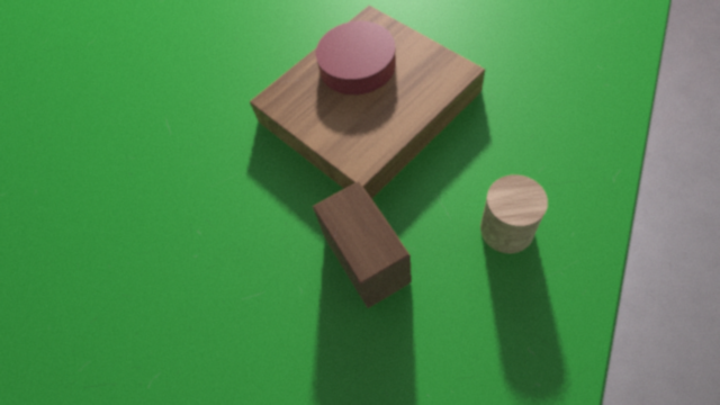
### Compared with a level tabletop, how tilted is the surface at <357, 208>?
About 0 degrees.

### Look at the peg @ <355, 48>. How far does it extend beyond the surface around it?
About 0.014 metres.

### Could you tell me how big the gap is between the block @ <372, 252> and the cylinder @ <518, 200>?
About 0.047 metres.

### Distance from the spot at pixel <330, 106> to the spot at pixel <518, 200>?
About 0.127 metres.

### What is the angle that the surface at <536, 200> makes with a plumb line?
About 90 degrees.

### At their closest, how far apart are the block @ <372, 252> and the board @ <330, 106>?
About 0.006 metres.

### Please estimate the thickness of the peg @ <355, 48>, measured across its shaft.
About 0.049 metres.

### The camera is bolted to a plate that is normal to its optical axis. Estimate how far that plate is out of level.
About 30 degrees.

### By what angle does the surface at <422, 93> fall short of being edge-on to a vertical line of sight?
About 90 degrees.

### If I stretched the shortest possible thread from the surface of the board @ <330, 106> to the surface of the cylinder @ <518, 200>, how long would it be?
About 0.056 metres.

